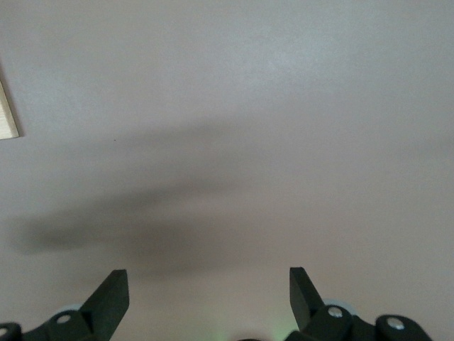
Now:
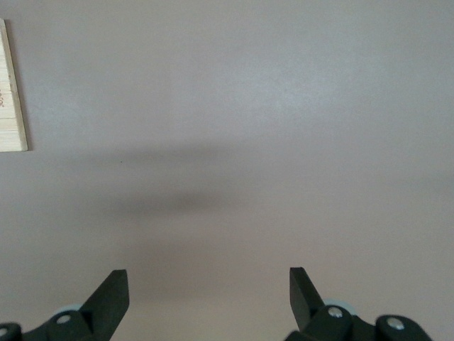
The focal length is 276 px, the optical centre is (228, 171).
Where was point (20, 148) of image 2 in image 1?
[11, 135]
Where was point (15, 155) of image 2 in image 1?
[7, 142]
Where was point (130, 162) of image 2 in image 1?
[123, 140]
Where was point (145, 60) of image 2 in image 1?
[127, 29]
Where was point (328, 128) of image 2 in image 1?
[325, 87]
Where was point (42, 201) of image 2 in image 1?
[41, 187]
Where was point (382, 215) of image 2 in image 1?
[387, 174]
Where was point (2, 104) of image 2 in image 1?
out of view
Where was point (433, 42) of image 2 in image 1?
out of view
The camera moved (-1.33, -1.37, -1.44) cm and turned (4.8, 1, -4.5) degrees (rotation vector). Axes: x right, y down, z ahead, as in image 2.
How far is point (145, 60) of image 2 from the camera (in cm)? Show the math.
Same point in image 1: (127, 29)
Lens distortion: small
With the camera's turn undone = (127, 29) rotated by (-4.8, -1, 4.5) degrees = (136, 49)
Disparity in y = 49 − 60 = -11 px
Pixels from centre = 49 − 171 = -122 px
Depth = (focal length × move down − pixels from centre × move ahead) / disparity = (276 × (-1.37) − (-122) × (-1.44)) / (-11) = (-378.12 − 175.68) / (-11) = -553.8 / (-11) = 50.3 cm
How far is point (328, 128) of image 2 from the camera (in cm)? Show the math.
Same point in image 1: (325, 87)
Lens distortion: small
With the camera's turn undone = (325, 87) rotated by (-4.8, -1, 4.5) degrees = (323, 119)
Disparity in y = 119 − 128 = -9 px, too small to triangulate
Depth ≈ 51.8 cm
